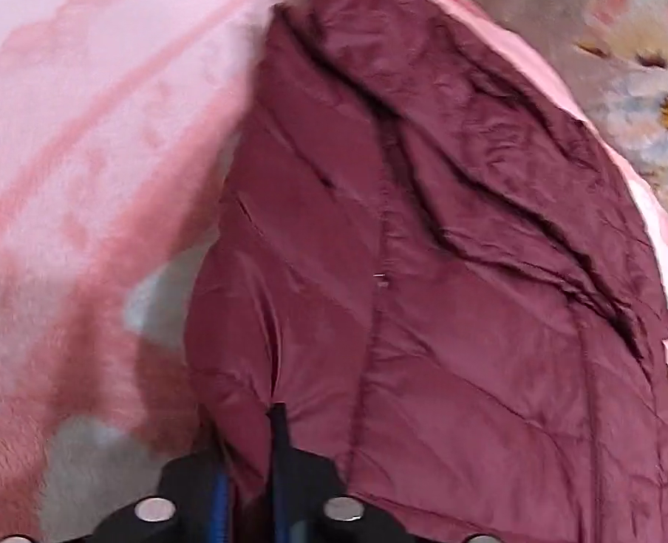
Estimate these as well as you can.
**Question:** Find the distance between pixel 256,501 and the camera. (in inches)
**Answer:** roughly 3.6 inches

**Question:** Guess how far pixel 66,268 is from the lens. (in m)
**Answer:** roughly 0.134 metres

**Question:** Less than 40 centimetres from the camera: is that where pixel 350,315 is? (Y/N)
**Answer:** Y

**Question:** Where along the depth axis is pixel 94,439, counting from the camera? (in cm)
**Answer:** roughly 11.5 centimetres

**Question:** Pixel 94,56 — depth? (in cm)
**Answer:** roughly 18.6 centimetres

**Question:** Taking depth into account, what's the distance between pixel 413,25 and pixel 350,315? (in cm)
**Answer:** roughly 29.4 centimetres

